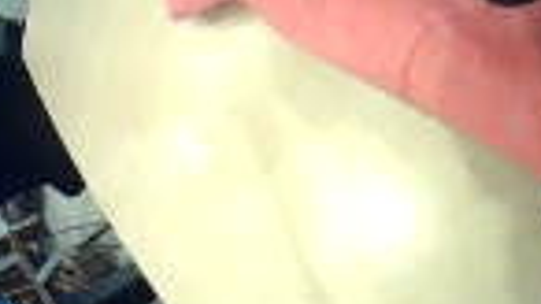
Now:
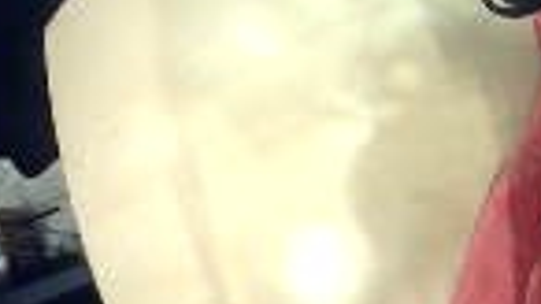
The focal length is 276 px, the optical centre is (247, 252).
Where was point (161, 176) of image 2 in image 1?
[83, 68]
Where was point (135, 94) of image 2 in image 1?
[64, 41]
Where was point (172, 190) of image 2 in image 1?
[88, 70]
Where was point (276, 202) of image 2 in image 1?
[118, 26]
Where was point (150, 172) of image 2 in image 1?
[79, 72]
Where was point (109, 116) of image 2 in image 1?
[59, 64]
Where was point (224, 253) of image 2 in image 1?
[114, 78]
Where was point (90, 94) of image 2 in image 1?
[50, 62]
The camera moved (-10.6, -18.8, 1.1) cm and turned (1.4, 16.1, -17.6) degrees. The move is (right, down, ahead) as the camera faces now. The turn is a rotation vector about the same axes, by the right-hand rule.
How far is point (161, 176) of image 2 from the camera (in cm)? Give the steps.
Match in image 1: (83, 68)
Lens distortion: too large to triangulate
Depth by eye ≈ 17.5 cm
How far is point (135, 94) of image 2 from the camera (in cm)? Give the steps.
Match in image 1: (64, 41)
Lens distortion: too large to triangulate
Depth by eye ≈ 16.8 cm
